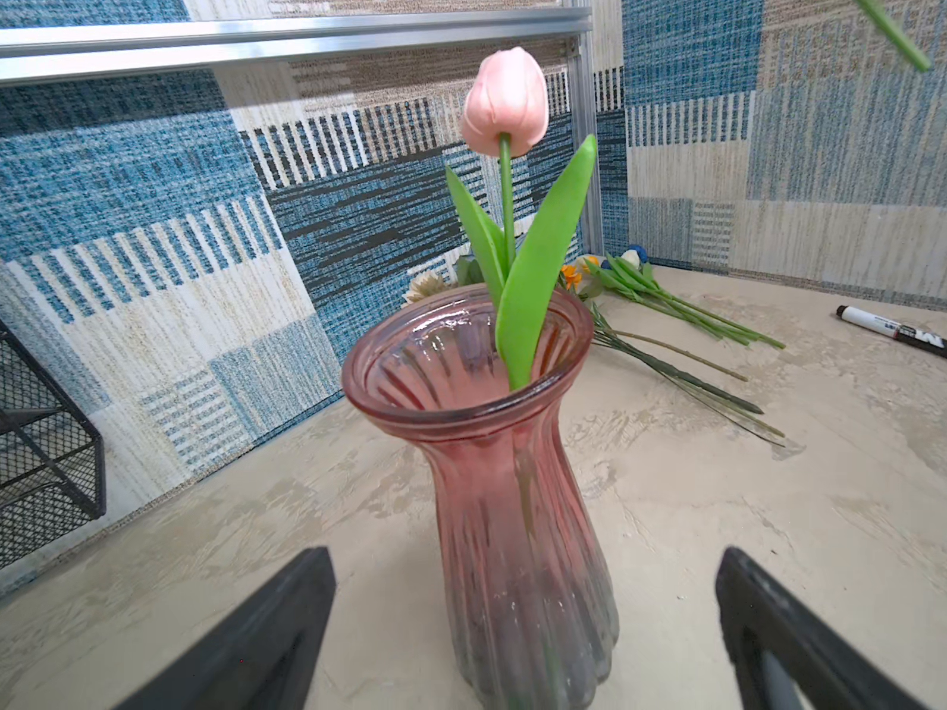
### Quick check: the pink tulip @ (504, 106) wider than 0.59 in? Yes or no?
Yes

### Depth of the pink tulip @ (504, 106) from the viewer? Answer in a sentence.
It's about 6.2 in away.

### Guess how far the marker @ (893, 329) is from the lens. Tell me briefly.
17.6 in.

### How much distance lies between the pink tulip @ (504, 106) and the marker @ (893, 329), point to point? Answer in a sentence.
I get 20.4 in.

